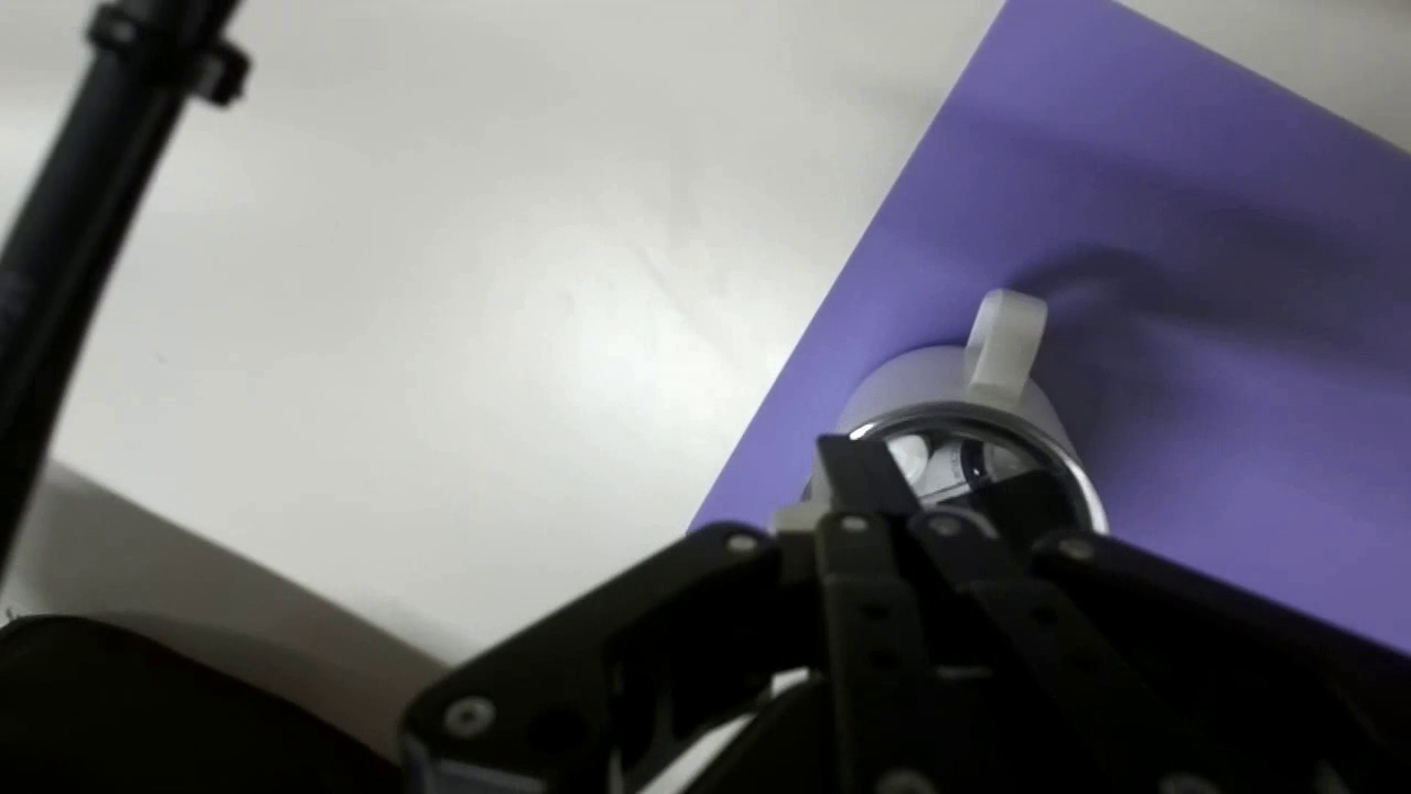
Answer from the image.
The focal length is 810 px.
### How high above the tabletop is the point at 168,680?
It's 0.028 metres up.

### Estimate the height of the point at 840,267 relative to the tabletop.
It's 0.000 metres up.

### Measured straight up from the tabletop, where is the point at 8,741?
Its height is 0.096 metres.

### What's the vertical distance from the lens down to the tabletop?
It's 0.325 metres up.

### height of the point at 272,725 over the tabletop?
Its height is 0.029 metres.

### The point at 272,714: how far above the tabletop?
It's 0.021 metres up.

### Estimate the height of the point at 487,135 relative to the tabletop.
It's 0.000 metres up.

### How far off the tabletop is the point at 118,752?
Its height is 0.079 metres.

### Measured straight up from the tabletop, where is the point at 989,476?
Its height is 0.092 metres.

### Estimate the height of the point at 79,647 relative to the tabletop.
It's 0.028 metres up.

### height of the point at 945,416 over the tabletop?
Its height is 0.097 metres.

